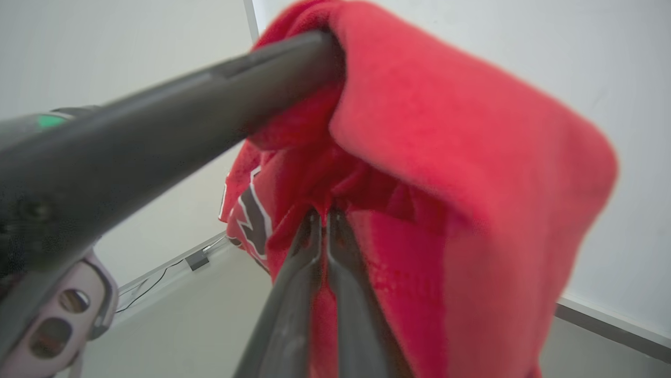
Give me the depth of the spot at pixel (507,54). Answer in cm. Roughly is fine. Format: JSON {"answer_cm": 46}
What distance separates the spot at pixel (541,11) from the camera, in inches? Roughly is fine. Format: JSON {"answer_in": 16}
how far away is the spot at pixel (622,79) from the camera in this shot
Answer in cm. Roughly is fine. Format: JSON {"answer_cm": 36}
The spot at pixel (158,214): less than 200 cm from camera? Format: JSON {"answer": true}
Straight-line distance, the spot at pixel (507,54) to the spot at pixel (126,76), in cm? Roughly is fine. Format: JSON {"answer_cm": 83}
